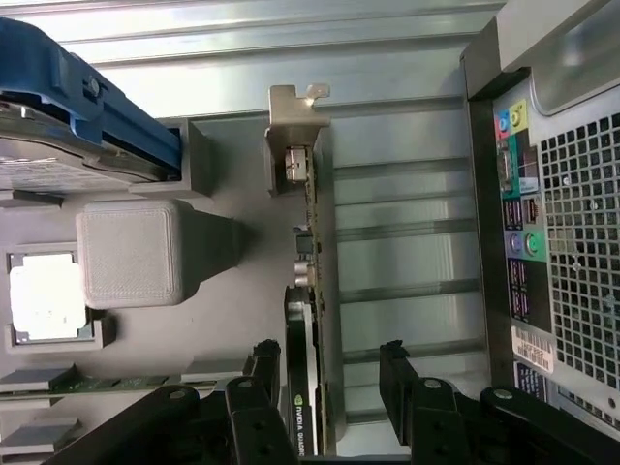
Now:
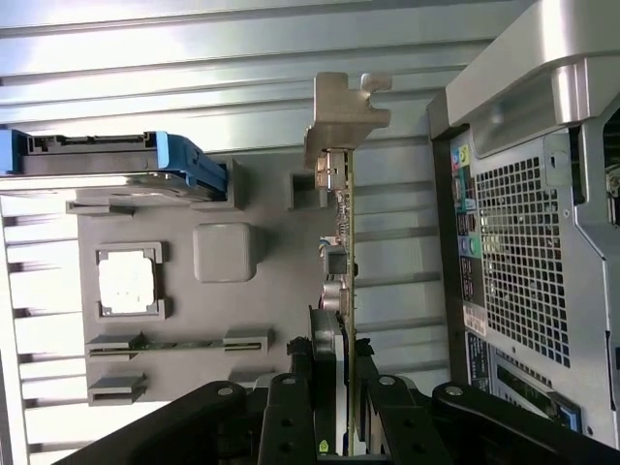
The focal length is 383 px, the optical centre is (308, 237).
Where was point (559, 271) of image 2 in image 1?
out of view
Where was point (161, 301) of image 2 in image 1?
[97, 323]
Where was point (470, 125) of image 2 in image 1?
[531, 69]
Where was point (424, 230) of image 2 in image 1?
[457, 223]
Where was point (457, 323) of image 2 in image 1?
[503, 349]
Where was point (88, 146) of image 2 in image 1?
out of view
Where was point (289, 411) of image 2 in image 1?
on the gripper
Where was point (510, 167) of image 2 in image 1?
[612, 118]
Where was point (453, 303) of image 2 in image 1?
[498, 323]
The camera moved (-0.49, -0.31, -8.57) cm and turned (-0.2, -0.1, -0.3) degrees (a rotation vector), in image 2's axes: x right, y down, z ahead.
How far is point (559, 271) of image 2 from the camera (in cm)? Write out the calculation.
Same point in image 1: out of view, so can't triangulate
Depth: about 19.3 cm
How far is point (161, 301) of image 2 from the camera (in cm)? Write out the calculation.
Same point in image 1: (97, 323)
Lens distortion: small
With the camera's turn undone = (97, 323) rotated by (0.2, 0.1, 0.3) degrees = (98, 320)
Parallax in x = 98 - 161 = -63 px
Pixels from centre = 98 - 308 = -210 px
Depth = (focal length * move right - pixels from centre * move ahead) / parallax = (383 * (-0.49) - (-210) * (-8.57)) / (-63) = (-187.67 - 1799.7) / (-63) = -1987.37 / (-63) = 31.5 cm
